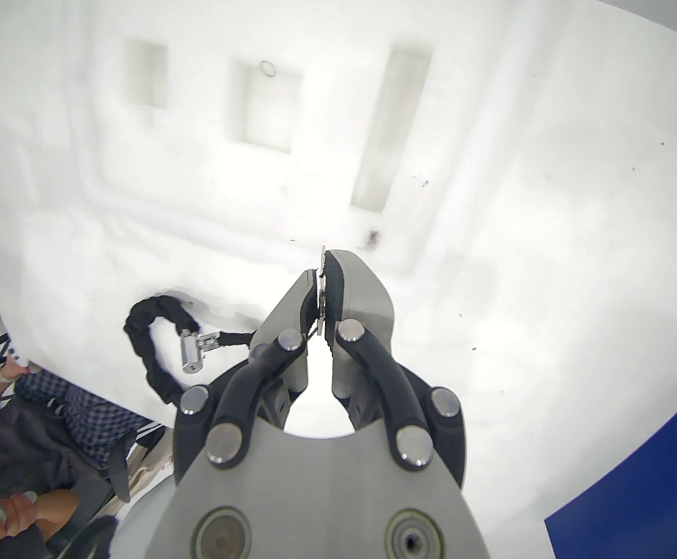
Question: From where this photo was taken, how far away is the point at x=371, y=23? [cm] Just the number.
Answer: 12.6

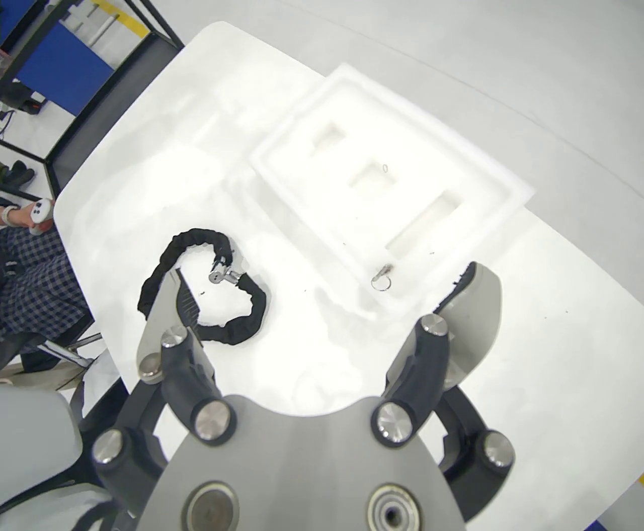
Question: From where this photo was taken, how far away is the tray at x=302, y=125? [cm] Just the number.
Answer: 34.3

